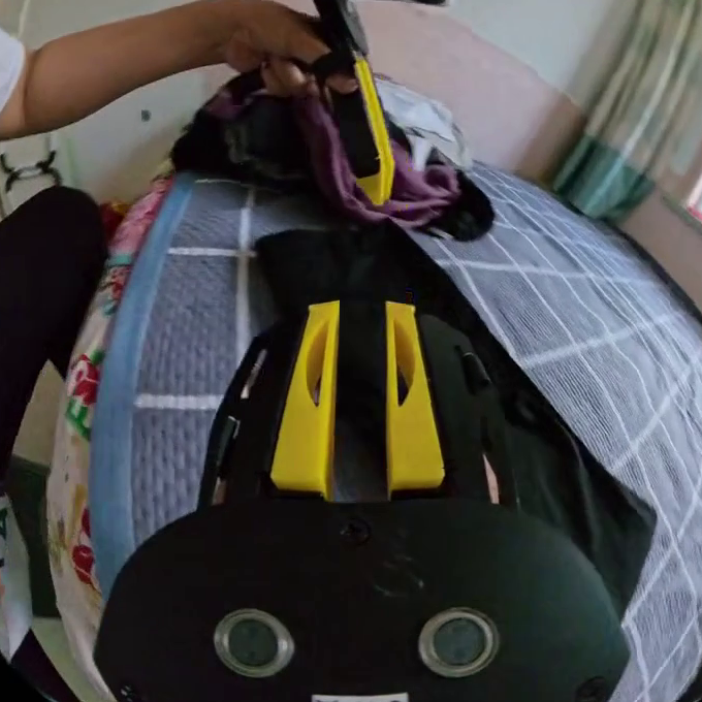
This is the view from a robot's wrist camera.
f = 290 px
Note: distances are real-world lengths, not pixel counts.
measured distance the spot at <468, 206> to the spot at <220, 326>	0.49 meters
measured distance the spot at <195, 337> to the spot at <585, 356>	0.56 meters
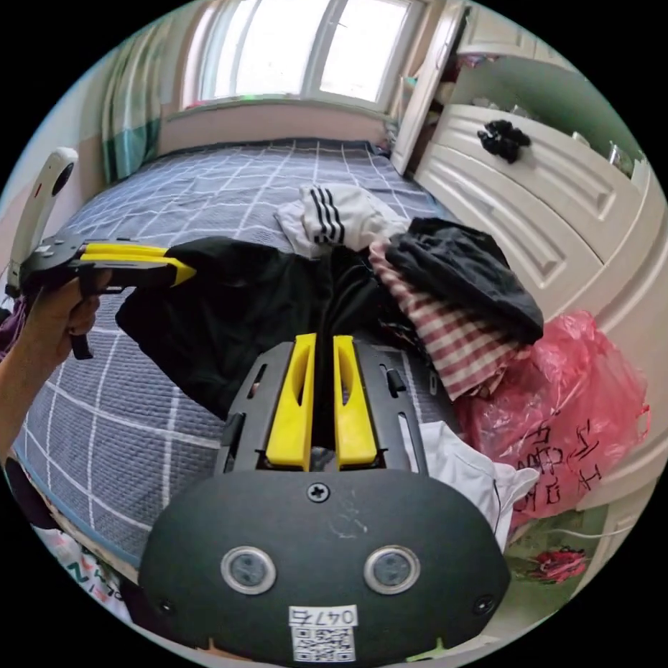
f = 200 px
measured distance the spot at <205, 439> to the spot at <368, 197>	0.62 meters
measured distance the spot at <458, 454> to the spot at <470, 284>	0.23 meters
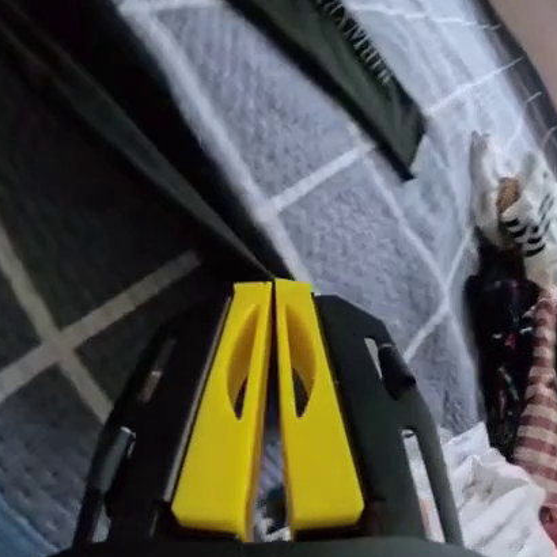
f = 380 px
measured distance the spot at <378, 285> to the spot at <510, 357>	0.26 meters
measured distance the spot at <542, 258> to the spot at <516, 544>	0.44 meters
